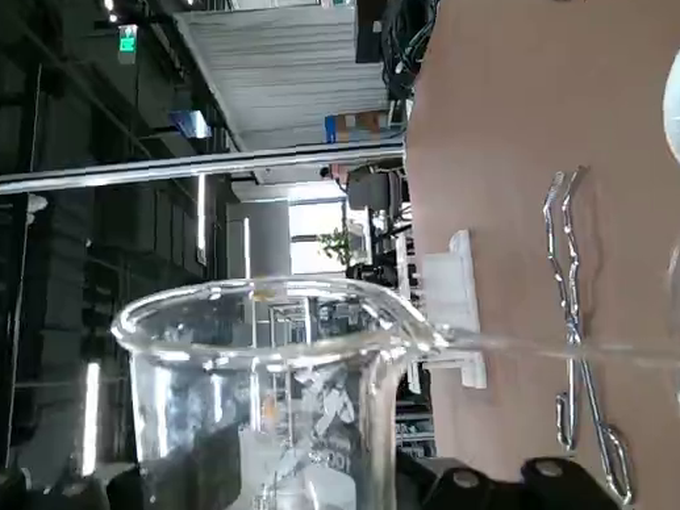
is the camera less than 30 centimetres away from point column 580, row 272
nope

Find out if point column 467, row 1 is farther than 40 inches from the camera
nope

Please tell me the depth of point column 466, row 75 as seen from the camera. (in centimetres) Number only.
67

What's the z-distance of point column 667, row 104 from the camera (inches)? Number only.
9

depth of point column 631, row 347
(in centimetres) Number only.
33

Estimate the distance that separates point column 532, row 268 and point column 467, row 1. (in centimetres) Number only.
36

